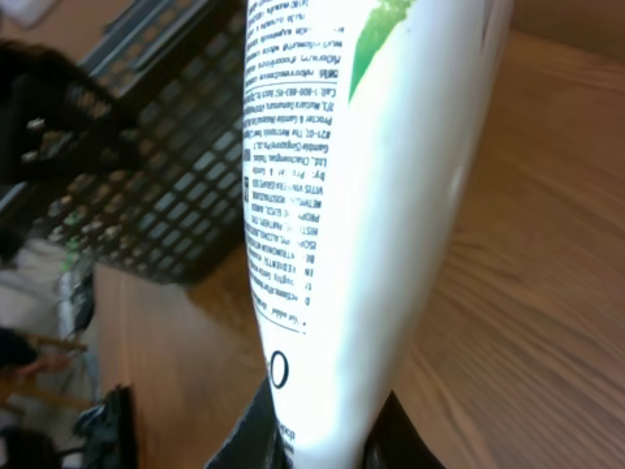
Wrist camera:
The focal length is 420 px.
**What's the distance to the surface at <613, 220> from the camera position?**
0.373 m from the camera.

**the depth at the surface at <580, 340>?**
The depth is 0.339 m.

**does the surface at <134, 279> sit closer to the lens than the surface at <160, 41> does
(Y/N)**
N

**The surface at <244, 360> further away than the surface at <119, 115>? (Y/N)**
Y

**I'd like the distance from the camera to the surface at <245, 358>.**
Estimated at 0.526 m.

